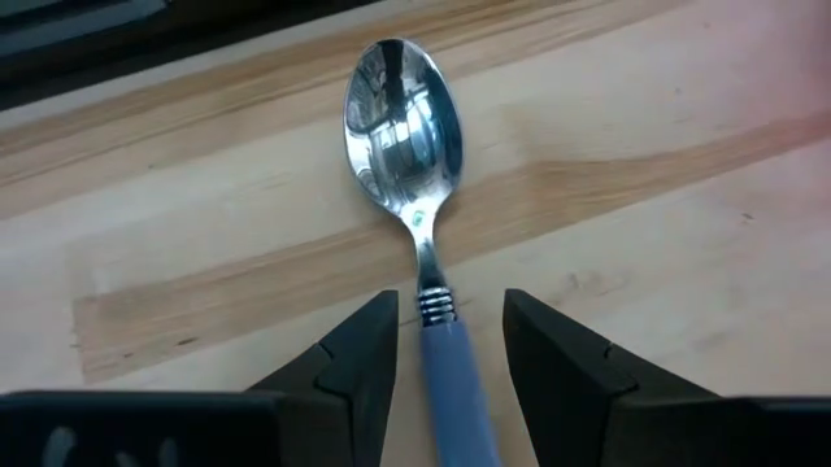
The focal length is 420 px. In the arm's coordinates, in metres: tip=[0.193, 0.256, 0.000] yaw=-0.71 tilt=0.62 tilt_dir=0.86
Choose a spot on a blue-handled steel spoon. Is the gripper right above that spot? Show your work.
Blue-handled steel spoon: pixel (404, 117)
Where the gripper would land: (455, 312)
Gap right in the image ≈ -0.014 m
Gap up in the image ≈ 0.058 m
Image right, in the arm's axes = (cos(yaw), sin(yaw)) = (cos(-0.71), sin(-0.71)) = (0.758, -0.652)
Image up, in the arm's axes = (-sin(yaw), cos(yaw)) = (0.652, 0.758)
Move = gap right · image right + gap up · image up = -0.014 · (0.758, -0.652) + 0.058 · (0.652, 0.758) = (0.027, 0.053) m
Target = tip + move = (0.193, 0.256) + (0.027, 0.053) = (0.220, 0.309) m
Length of the move = √(0.027² + 0.053²) = 0.059 m
Lined up (within 0.02 m)? 0.059 ≥ 0.02, so no
